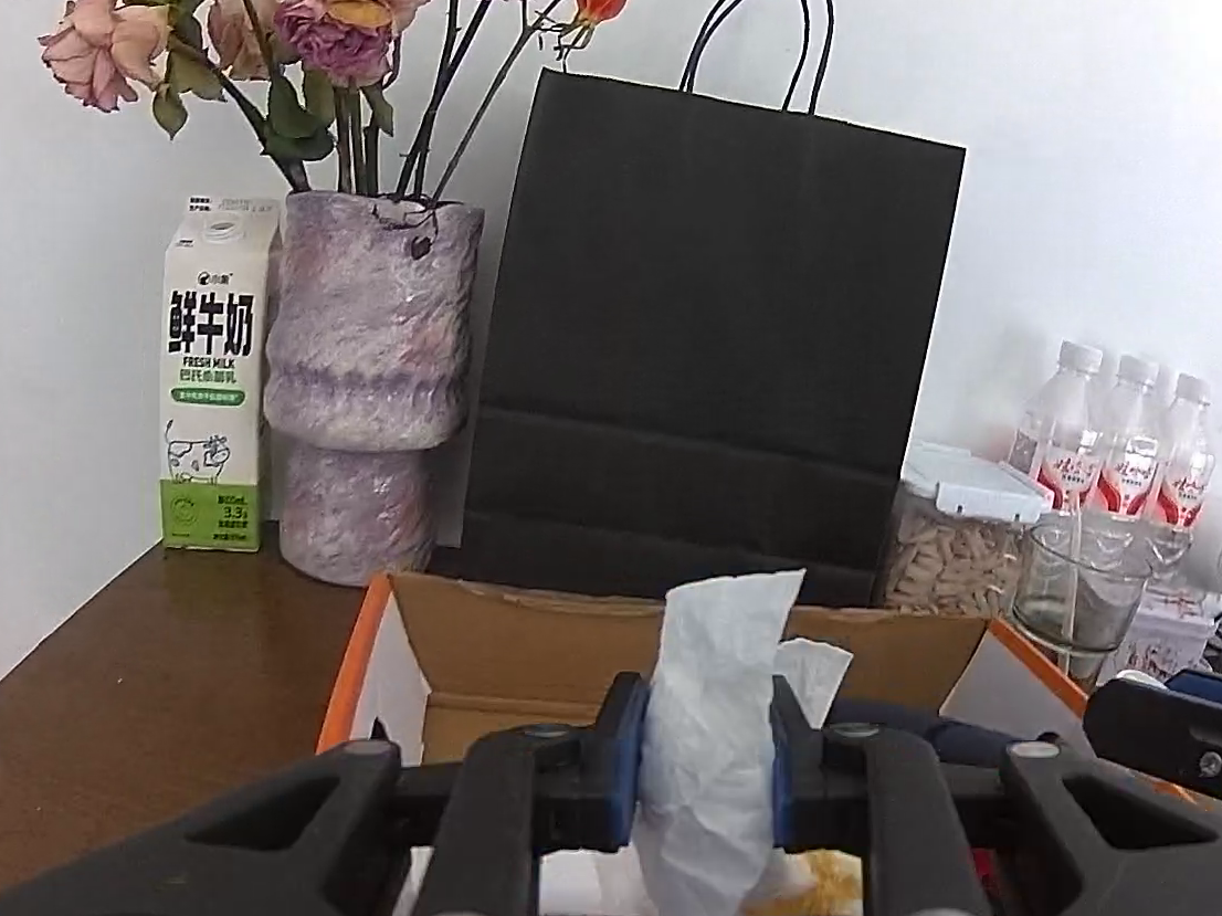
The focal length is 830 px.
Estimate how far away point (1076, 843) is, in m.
0.070
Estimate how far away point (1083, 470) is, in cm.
57.6
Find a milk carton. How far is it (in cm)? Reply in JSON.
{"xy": [216, 261], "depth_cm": 44.1}
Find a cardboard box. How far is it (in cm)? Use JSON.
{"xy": [443, 660], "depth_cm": 38.9}
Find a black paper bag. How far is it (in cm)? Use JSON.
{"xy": [719, 281], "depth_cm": 46.6}
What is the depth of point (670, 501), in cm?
49.8
